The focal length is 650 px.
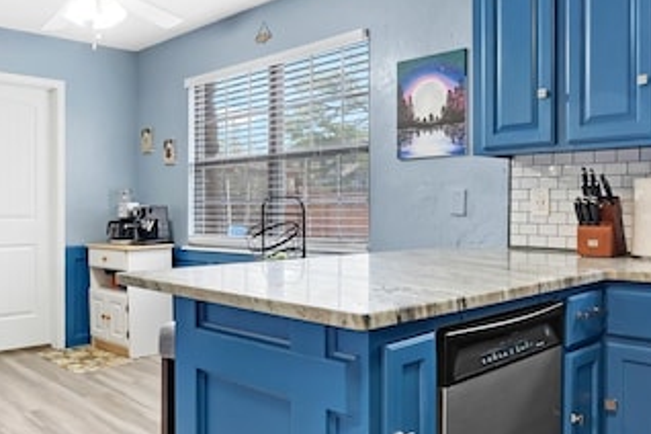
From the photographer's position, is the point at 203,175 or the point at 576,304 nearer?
the point at 576,304

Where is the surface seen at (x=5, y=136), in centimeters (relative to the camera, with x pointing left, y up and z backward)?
(239, 61, -468)

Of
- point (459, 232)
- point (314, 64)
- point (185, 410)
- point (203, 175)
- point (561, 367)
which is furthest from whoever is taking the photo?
point (203, 175)

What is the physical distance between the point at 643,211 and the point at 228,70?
295cm

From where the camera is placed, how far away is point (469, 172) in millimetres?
3074

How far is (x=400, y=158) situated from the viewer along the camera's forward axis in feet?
11.1

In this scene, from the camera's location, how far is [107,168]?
5.19 meters

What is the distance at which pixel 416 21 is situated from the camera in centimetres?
329

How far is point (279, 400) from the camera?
133 centimetres

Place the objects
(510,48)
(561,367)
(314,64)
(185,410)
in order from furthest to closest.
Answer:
(314,64) > (510,48) > (561,367) > (185,410)

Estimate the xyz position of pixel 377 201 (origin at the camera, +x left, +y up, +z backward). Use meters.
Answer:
(-0.28, 0.08, -3.52)

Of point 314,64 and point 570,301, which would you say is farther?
point 314,64

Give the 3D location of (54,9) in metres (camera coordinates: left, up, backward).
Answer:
(1.81, 1.38, -4.19)

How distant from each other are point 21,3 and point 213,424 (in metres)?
3.58

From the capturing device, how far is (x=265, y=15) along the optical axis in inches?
165

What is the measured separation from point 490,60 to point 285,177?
1.80 metres

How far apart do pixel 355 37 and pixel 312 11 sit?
0.45 meters

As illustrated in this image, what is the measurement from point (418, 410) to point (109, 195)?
174 inches

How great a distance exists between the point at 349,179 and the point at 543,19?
152 cm

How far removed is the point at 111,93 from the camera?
521 centimetres

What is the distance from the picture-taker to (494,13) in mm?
2607

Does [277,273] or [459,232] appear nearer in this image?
[277,273]

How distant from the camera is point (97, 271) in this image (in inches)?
196
